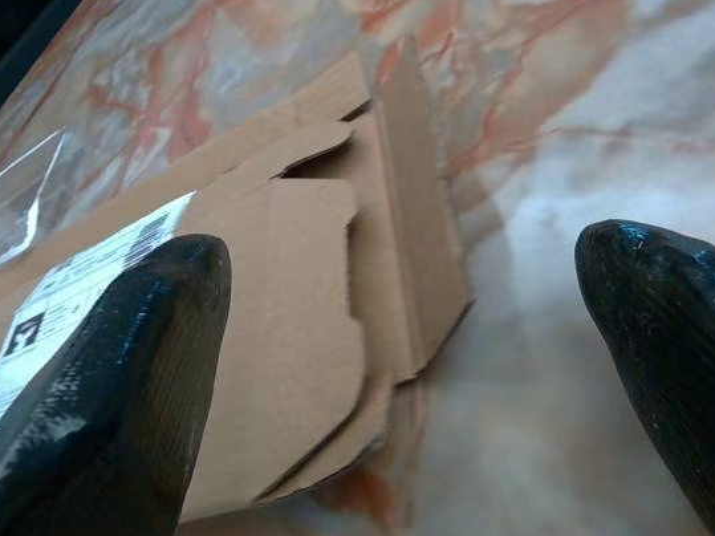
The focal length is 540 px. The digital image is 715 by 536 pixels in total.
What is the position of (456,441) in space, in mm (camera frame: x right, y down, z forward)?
(20, 34, 108)

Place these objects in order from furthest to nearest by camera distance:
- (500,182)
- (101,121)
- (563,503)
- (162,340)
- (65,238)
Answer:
1. (101,121)
2. (65,238)
3. (500,182)
4. (563,503)
5. (162,340)

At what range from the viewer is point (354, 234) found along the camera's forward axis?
15.4 centimetres

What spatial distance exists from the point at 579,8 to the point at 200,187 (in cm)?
15.4

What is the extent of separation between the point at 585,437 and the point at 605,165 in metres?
0.066

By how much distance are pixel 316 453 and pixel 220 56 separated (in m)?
0.290

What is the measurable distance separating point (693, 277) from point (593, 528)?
0.043m

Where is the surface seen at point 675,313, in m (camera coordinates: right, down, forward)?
(0.042, 0.006, 0.072)

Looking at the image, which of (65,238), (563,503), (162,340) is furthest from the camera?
(65,238)

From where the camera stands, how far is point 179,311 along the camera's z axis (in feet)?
0.235

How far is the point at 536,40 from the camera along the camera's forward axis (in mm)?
165

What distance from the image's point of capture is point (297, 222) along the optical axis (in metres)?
0.162

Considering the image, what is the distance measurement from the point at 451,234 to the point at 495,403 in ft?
0.149

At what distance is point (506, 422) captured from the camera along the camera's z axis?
0.105 meters

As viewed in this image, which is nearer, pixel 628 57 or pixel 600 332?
pixel 600 332

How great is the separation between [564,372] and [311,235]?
8.0 cm

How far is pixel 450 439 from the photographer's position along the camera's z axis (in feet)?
0.357

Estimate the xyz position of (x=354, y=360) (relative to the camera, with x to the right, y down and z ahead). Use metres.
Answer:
(-0.001, 0.021, 0.125)

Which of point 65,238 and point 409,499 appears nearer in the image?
point 409,499

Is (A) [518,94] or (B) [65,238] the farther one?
(B) [65,238]

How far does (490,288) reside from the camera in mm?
123

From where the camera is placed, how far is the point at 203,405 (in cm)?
8.4

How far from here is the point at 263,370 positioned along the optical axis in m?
0.137
